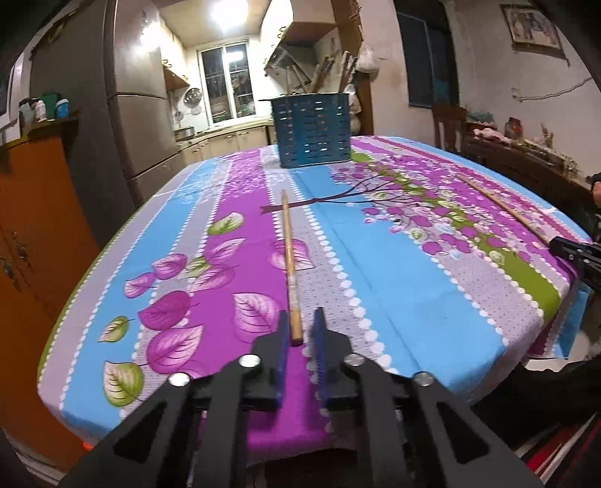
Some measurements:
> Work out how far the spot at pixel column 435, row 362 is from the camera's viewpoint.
About 3.9in.
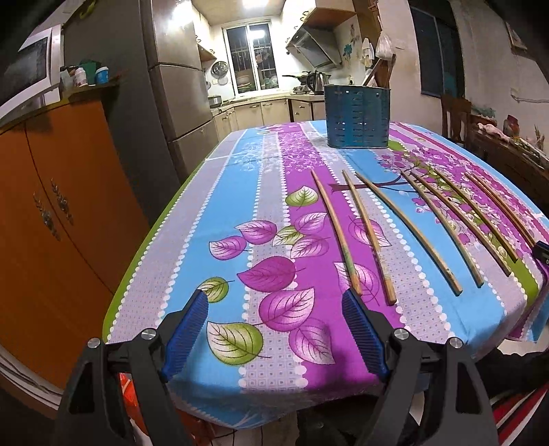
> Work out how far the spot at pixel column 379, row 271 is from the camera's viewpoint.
About 6.5in.
